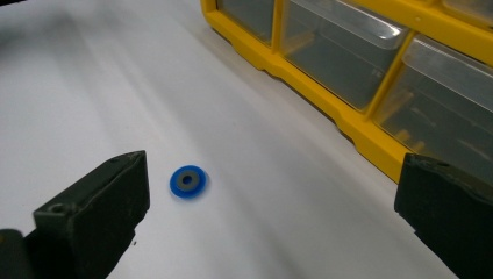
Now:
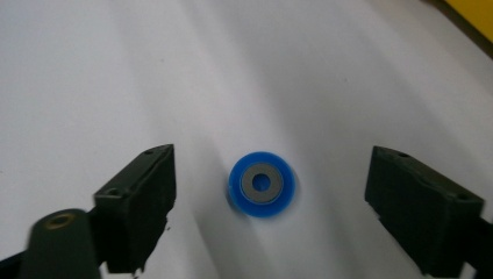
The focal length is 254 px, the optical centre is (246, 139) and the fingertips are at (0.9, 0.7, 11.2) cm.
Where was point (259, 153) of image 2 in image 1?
[186, 166]
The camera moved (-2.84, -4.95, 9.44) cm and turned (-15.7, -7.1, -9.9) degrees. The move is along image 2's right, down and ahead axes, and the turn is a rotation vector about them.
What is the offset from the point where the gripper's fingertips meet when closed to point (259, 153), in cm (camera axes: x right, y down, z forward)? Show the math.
Same point in image 1: (186, 166)
Lens distortion: small
With the camera's turn undone = (186, 166) rotated by (15.7, 7.1, 9.9) degrees = (220, 88)
Shift in y = 88 − 153 = -65 px
Pixels from centre = 88 − 139 = -51 px
Depth = (focal length × move down − pixels from centre × move ahead) ÷ shift = (254 × (-4.95) − (-51) × 9.44) ÷ (-65) = (-1257.3 − (-481.44)) ÷ (-65) = -775.86 ÷ (-65) = 11.9 cm
Right of the camera = (x − centre x) × depth ÷ focal length = (259 − 246) × 11.9 ÷ 254 = 0.6 cm
Down from the camera = (y − centre y) × depth ÷ focal length = (153 − 139) × 11.9 ÷ 254 = 0.7 cm
From the fingertips = (right, down, depth) − fingertips = (0.6, 0.7, 11.9) − (0.9, 0.7, 11.2) = (-0.3, 0.0, 0.7) cm
Between the fingers? maybe
